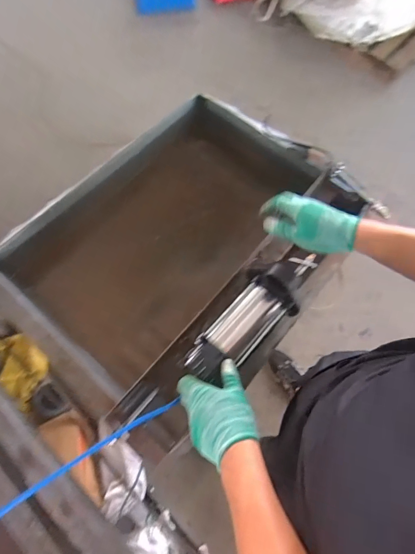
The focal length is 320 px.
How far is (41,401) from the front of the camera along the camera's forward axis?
46.98 inches

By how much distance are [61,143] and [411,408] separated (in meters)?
2.232

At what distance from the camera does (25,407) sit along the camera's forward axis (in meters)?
1.159

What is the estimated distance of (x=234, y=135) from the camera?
882 millimetres

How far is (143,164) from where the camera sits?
0.841m

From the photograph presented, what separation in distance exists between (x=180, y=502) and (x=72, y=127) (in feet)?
6.538

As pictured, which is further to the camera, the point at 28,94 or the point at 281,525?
the point at 28,94

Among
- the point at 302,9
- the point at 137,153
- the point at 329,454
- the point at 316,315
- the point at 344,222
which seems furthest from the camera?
the point at 302,9

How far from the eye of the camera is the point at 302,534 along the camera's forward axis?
0.371m

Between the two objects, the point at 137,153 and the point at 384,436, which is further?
the point at 137,153

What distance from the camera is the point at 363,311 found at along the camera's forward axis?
4.638ft

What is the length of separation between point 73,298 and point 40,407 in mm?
630

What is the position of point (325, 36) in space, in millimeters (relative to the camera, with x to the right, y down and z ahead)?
(680, -1382, 1796)

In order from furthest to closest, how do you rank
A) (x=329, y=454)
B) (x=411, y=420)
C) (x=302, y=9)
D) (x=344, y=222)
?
(x=302, y=9) → (x=344, y=222) → (x=329, y=454) → (x=411, y=420)

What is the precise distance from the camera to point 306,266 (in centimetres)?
61.1

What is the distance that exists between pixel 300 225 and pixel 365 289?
1091 millimetres

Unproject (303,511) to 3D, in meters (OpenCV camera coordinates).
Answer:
(0.112, 0.272, 0.385)

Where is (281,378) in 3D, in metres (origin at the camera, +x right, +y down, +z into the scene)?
(0.301, 0.408, 1.318)

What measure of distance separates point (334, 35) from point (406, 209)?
104.4 centimetres

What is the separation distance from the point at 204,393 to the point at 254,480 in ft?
0.423

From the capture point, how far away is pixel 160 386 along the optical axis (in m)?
0.595

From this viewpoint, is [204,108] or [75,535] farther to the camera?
[204,108]

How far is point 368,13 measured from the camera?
1.627 m
